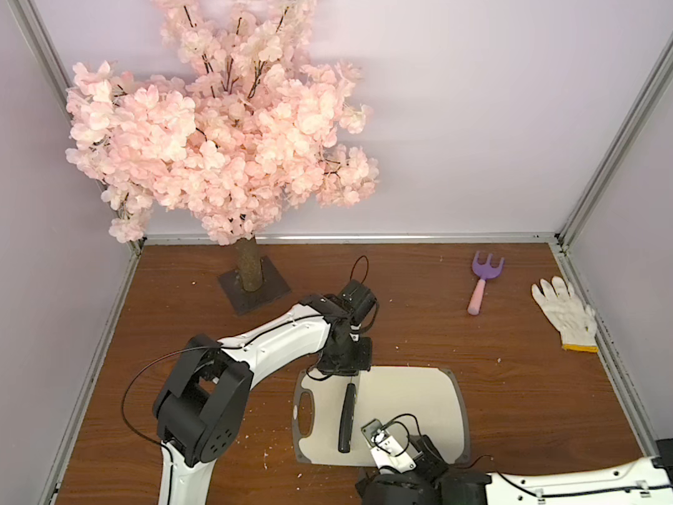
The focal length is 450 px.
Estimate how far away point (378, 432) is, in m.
0.644
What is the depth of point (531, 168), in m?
1.089
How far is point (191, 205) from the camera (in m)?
0.746
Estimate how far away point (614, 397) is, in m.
0.945
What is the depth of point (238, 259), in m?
1.041
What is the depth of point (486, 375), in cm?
97.4
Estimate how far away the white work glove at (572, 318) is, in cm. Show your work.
Physical size ≈ 19.6 cm
Endpoints: (551, 283), (593, 353)
Size in the image = √((593 - 551)² + (353 - 283)²) = 82 px
Depth = focal length · physical size / size in the image = 450 · 19.6 / 82 = 107.6 cm
